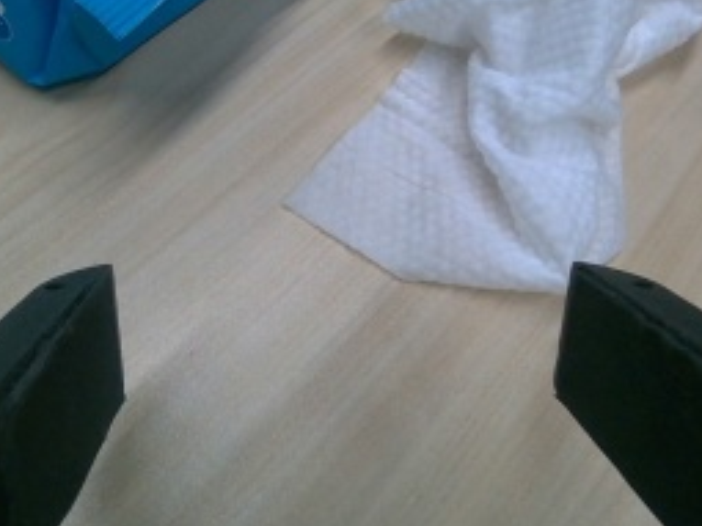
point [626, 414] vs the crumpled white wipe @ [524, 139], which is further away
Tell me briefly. I think the crumpled white wipe @ [524, 139].
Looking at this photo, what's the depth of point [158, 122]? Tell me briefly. Its depth is about 150mm.
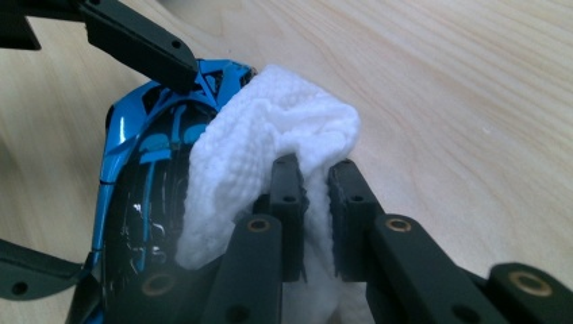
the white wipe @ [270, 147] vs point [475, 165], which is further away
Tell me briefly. I think point [475, 165].
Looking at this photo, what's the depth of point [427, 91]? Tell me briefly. Its depth is about 127mm.
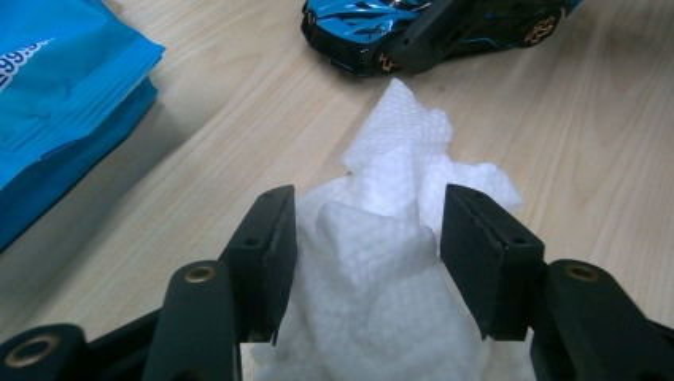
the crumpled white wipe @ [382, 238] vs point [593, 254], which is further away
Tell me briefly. I think point [593, 254].
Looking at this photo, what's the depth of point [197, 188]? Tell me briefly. Its depth is about 140mm.
